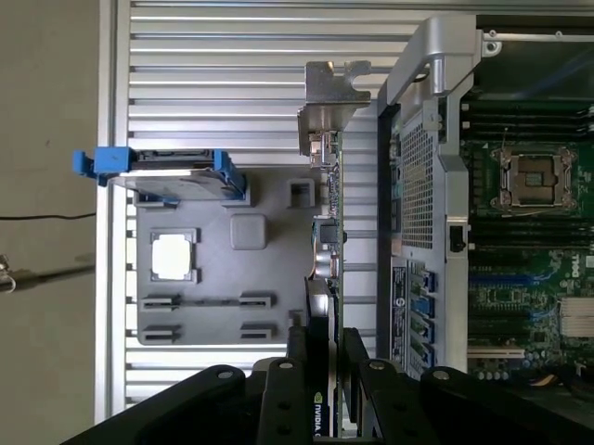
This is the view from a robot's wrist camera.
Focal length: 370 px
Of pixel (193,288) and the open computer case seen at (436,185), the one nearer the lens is the open computer case seen at (436,185).
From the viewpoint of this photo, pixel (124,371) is 0.435m away.
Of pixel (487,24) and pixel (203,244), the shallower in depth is pixel (487,24).
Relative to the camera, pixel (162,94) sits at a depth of 0.440m.
